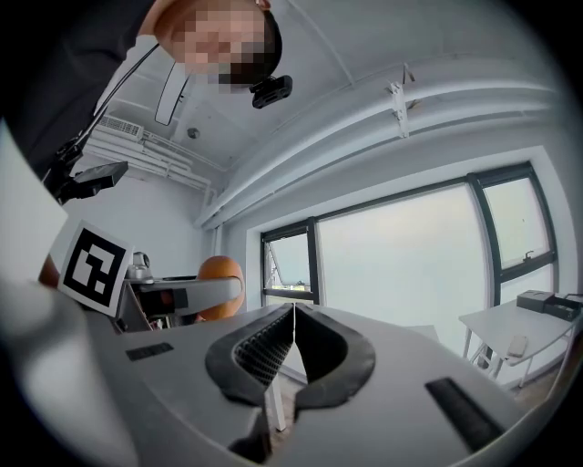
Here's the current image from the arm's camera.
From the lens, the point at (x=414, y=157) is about 739 mm away.
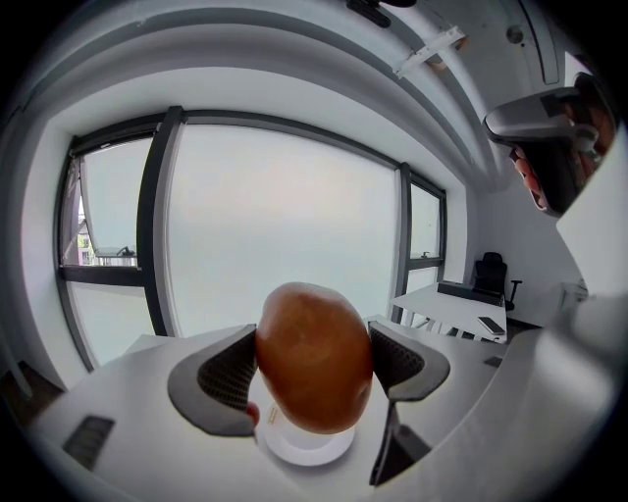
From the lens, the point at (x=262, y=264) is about 751 mm away.
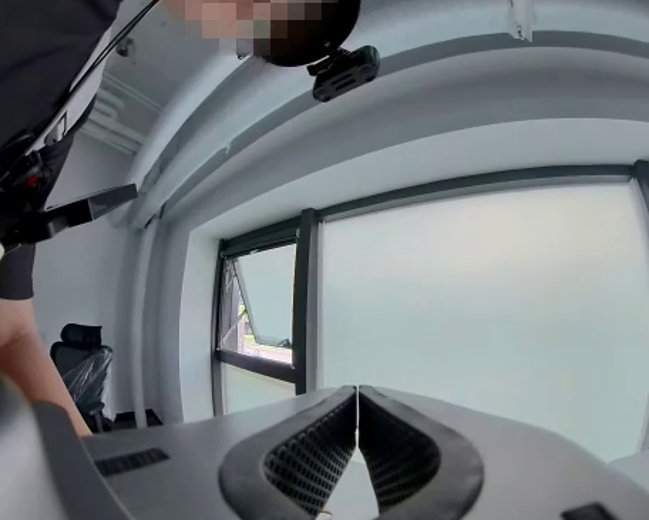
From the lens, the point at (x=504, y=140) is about 503 mm away.
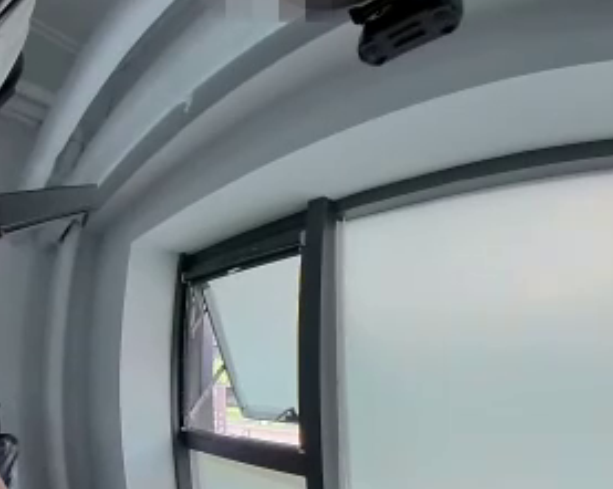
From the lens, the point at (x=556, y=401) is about 579 mm away.
